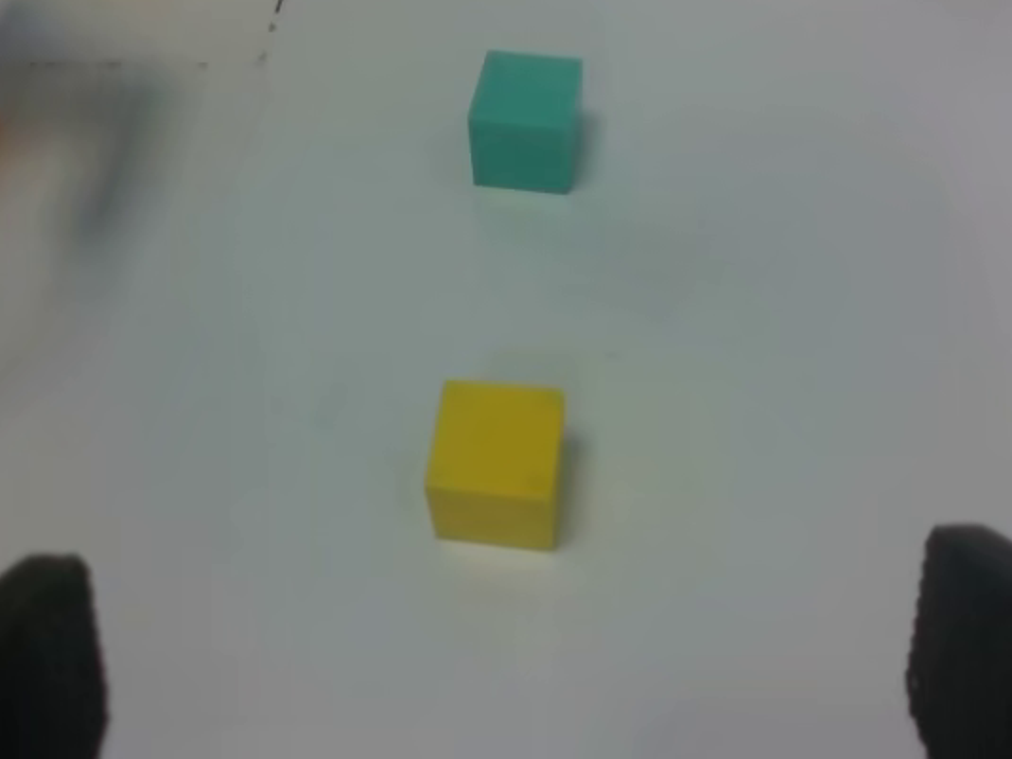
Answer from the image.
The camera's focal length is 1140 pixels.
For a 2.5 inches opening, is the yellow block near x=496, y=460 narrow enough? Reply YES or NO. YES.
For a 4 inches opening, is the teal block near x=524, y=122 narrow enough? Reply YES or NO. YES.
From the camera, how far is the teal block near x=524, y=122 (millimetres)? 405
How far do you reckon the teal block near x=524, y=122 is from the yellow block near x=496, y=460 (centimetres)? 13.9
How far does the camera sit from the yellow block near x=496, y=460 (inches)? 12.6
